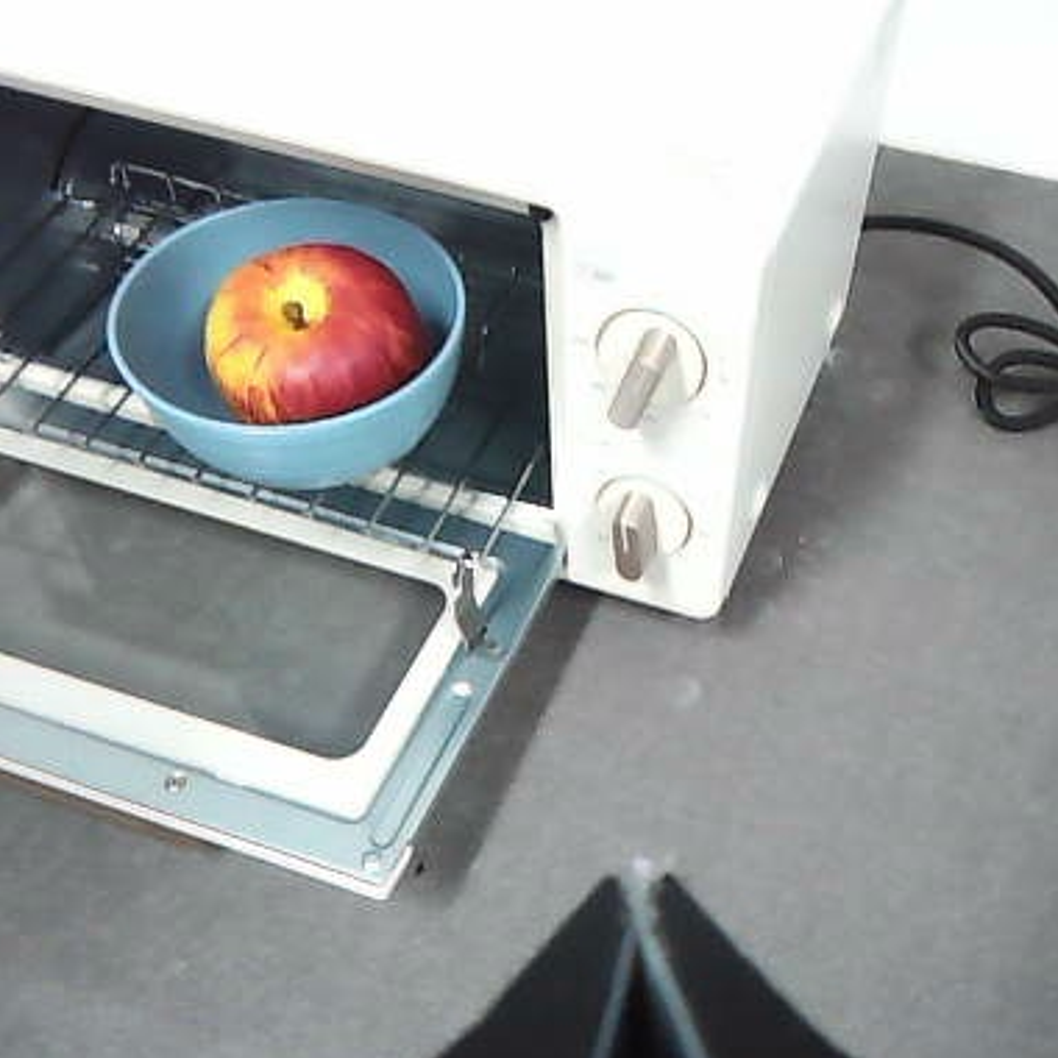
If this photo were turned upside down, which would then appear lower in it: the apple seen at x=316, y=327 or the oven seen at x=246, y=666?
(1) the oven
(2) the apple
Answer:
(2)
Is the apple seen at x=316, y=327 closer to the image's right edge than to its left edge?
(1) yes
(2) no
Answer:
(2)
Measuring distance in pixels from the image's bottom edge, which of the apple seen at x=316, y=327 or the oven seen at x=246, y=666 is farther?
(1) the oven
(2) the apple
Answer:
(2)
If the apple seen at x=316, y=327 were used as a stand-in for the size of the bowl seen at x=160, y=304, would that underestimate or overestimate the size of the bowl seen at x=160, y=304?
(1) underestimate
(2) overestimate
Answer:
(1)
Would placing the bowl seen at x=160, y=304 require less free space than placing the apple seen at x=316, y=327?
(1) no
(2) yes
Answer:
(1)
